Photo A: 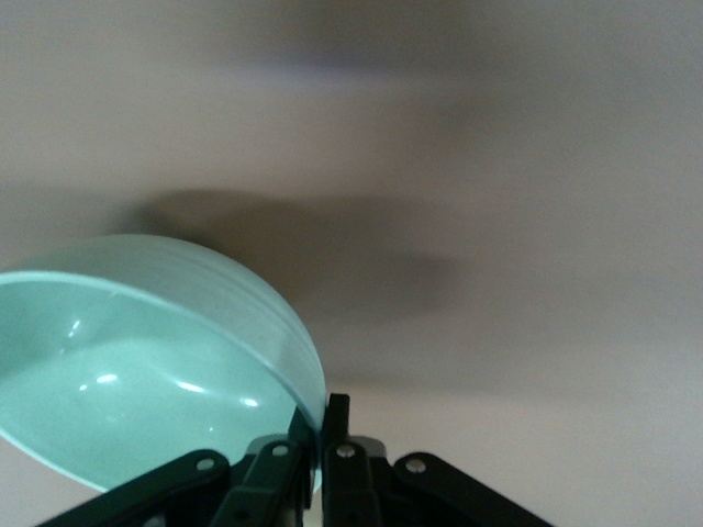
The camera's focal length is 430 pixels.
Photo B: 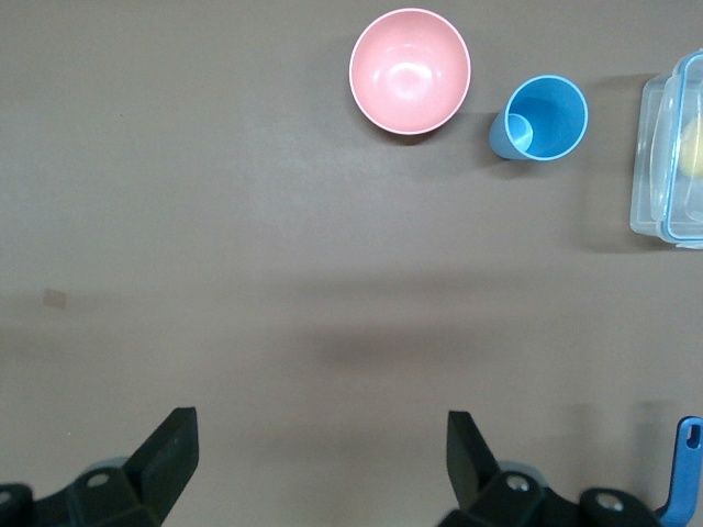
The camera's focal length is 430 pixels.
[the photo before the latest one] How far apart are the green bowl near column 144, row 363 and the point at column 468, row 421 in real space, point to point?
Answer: Approximately 17.9 centimeters.
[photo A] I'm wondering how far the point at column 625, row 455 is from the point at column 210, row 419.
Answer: Approximately 24.8 centimeters.
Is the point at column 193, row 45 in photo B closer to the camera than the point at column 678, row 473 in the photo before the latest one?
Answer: No.
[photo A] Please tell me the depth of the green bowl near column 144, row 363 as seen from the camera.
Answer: Approximately 19.0 centimeters.
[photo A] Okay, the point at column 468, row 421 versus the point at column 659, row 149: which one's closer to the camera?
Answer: The point at column 659, row 149.
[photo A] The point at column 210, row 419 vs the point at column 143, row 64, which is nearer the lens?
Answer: The point at column 143, row 64.
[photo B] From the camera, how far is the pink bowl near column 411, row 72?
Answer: Approximately 51.1 centimeters.
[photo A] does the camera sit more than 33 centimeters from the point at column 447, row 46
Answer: No.
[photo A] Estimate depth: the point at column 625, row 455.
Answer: Approximately 26.1 centimeters.
